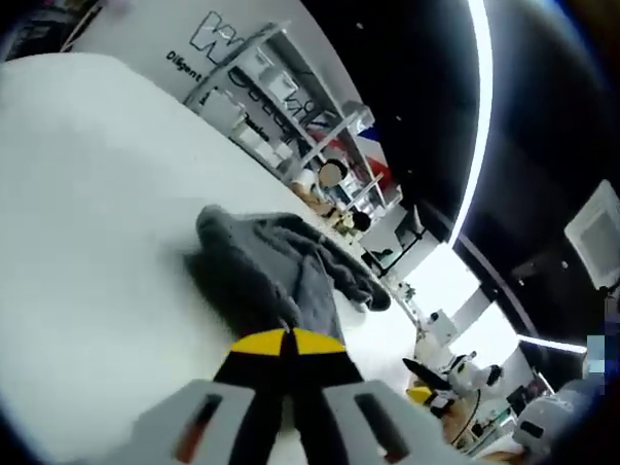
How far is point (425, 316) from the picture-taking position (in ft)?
16.417

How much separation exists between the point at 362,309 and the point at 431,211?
545.0 centimetres

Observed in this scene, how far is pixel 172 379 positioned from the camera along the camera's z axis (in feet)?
0.272

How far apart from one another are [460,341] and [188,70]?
26.090ft

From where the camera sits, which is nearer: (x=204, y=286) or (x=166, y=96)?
(x=204, y=286)

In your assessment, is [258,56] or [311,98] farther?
[311,98]

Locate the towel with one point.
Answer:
(283, 266)

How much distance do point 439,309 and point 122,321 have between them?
6466mm

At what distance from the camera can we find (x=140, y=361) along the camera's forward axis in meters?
0.074

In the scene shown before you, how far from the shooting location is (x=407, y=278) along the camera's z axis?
220.75 inches

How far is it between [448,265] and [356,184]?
155.28 inches

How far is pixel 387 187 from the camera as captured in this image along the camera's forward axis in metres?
5.206

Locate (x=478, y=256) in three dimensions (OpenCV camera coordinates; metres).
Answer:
(4.318, 0.624, 4.232)

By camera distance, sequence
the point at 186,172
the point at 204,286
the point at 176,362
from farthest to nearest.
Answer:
the point at 186,172 > the point at 204,286 > the point at 176,362

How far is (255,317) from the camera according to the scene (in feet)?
0.580

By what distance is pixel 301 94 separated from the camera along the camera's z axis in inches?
101.34

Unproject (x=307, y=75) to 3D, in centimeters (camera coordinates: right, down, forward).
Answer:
(0.7, -185.6, 207.2)

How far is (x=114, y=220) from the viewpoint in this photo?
0.120m
